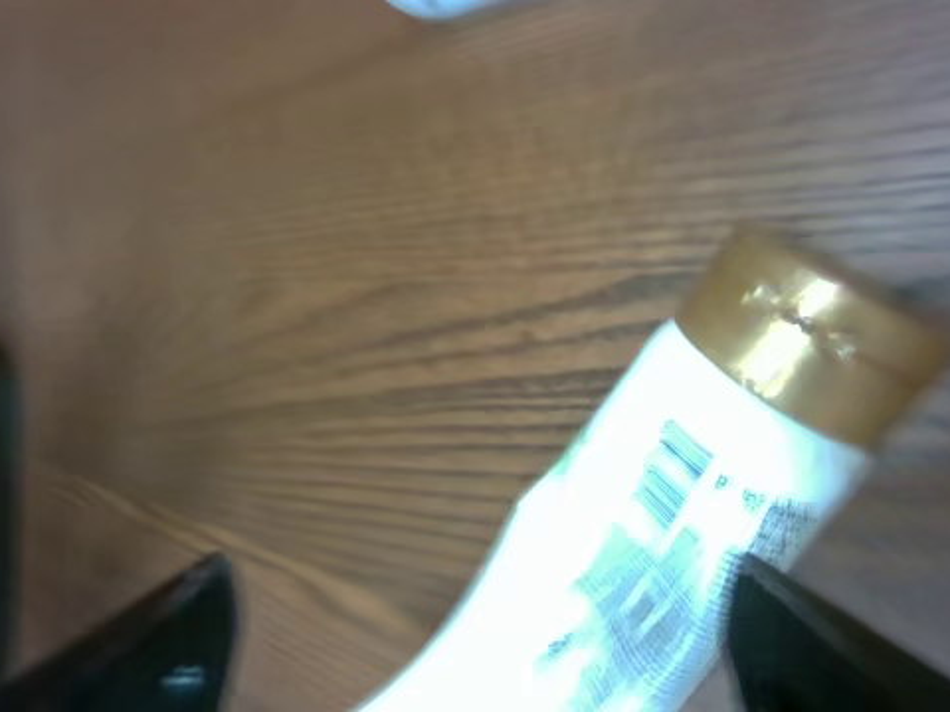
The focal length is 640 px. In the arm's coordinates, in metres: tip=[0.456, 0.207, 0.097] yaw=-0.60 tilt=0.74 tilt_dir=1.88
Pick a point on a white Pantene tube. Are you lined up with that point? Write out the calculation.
White Pantene tube: pixel (707, 473)
Going straight down, the gripper lands at: (633, 511)
Error right in the image ≈ 0.017 m
Error up in the image ≈ 0.010 m
Image right, in the arm's axes = (cos(yaw), sin(yaw)) = (cos(-0.60), sin(-0.60)) = (0.825, -0.565)
Image up, in the arm's axes = (-sin(yaw), cos(yaw)) = (0.565, 0.825)
Move = error right × image right + error up × image up = 0.017 × (0.825, -0.565) + 0.010 × (0.565, 0.825) = (0.020, -0.001) m
Goal = tip + move = (0.456, 0.207) + (0.020, -0.001) = (0.476, 0.206) m
Distance to move = √(0.020² + (-0.001)²) = 0.02002 m
Lined up (within 0.02 m)? 0.02002 ≥ 0.02, so no
